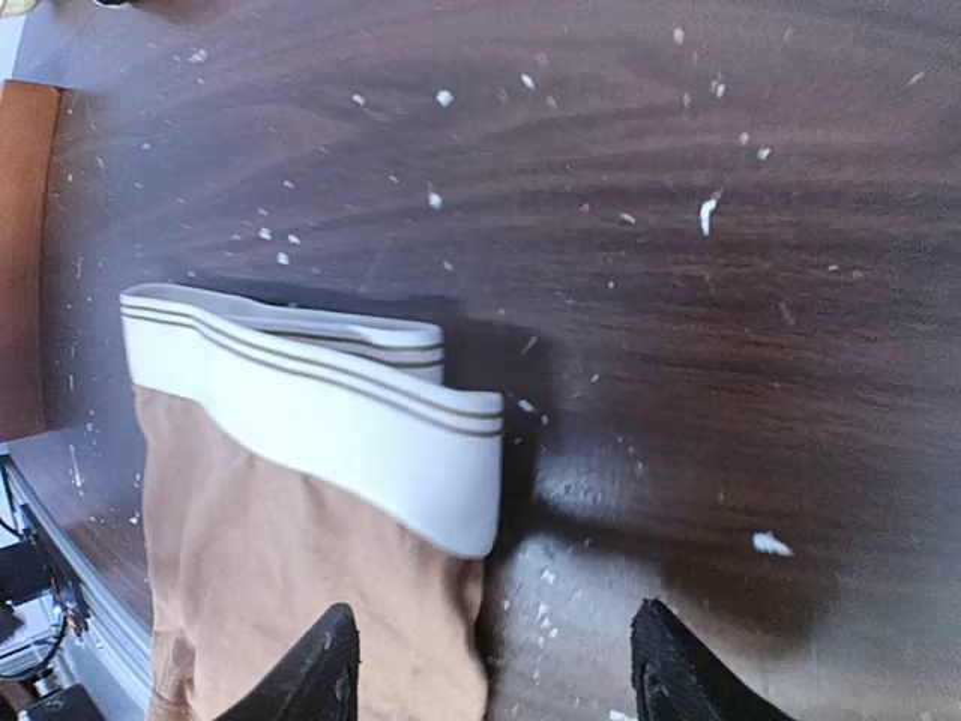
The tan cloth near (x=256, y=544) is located 96 mm from the end effector's fingertips.
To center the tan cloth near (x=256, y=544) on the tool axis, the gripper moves 78 mm left and 29 mm down.
